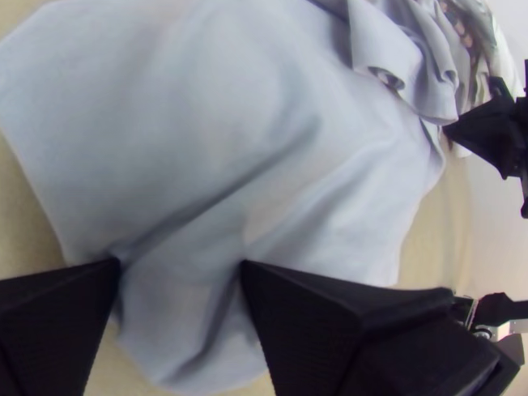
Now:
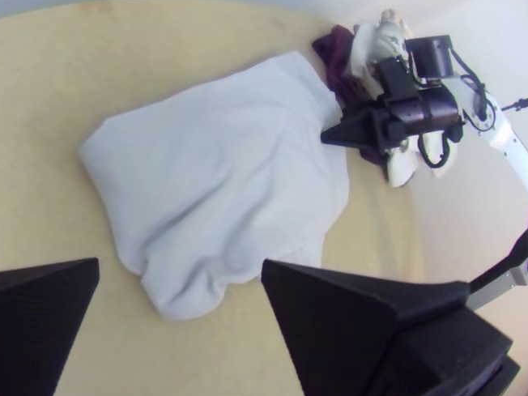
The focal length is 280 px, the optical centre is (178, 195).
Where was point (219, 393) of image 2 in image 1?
out of view
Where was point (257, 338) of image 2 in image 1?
hidden
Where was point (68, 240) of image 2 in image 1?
out of view
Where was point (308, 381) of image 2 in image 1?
on the gripper
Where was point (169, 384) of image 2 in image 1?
out of view
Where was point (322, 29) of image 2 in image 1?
out of view
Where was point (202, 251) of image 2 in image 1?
hidden
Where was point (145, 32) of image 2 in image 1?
out of view
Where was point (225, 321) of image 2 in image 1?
hidden
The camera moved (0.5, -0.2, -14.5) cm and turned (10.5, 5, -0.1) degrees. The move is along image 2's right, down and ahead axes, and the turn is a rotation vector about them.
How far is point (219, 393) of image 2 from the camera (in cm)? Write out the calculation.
In image 1: out of view, so can't triangulate
Estimated depth ≈ 24.1 cm
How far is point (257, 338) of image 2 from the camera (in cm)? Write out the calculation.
In image 1: hidden, so can't triangulate
Estimated depth ≈ 27.1 cm
